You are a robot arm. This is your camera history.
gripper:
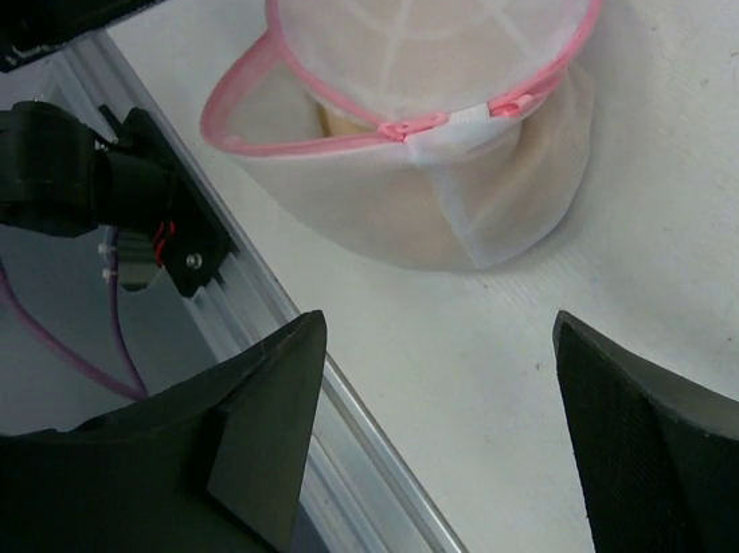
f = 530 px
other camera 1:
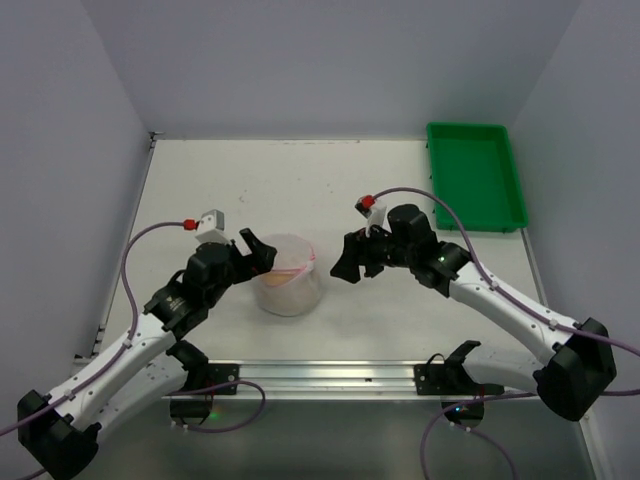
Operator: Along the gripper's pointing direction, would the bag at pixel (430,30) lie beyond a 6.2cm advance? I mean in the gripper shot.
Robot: Yes.
